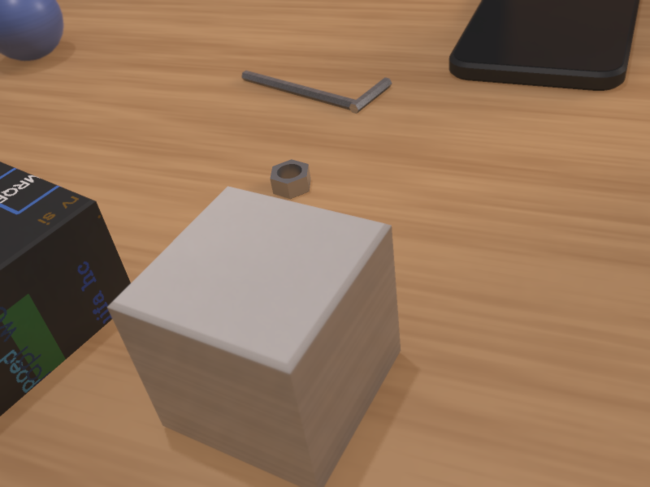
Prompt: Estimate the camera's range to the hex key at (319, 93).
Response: 283 mm

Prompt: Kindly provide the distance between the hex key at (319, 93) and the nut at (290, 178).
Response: 64 mm

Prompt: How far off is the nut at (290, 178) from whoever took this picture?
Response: 233 mm

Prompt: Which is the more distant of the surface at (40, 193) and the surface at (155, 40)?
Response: the surface at (155, 40)

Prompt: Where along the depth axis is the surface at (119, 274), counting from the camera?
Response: 197 mm

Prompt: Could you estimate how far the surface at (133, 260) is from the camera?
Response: 221 mm

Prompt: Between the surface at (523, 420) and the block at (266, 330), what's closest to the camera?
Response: the block at (266, 330)

